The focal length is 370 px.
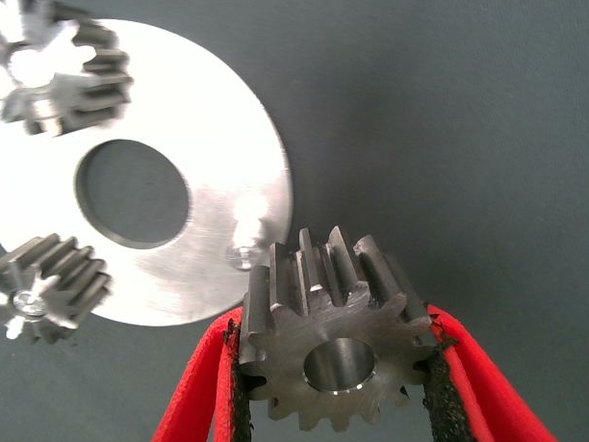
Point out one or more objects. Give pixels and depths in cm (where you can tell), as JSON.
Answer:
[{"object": "smaller gear", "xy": [334, 343]}, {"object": "plate", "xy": [210, 136], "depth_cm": 15.4}]

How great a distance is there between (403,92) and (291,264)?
0.10 metres

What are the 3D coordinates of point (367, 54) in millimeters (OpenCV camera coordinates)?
(29, -67, 147)

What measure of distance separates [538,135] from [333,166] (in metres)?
0.09

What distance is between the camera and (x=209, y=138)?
154mm

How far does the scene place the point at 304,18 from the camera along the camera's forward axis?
14.2cm

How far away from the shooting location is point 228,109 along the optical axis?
0.15 m

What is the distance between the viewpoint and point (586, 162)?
0.530 ft

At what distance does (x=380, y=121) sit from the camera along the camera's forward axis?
15.7 cm

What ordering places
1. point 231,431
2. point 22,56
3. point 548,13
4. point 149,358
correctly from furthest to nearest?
point 149,358 → point 548,13 → point 22,56 → point 231,431

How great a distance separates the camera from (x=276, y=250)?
0.295 ft

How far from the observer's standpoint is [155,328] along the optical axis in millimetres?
202

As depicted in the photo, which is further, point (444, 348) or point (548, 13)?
point (548, 13)

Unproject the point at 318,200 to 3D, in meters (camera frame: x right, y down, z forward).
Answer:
(0.011, -0.009, 0.170)

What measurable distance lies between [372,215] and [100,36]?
130 millimetres

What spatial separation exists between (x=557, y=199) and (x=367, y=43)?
0.375 feet

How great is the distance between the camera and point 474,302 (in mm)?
192
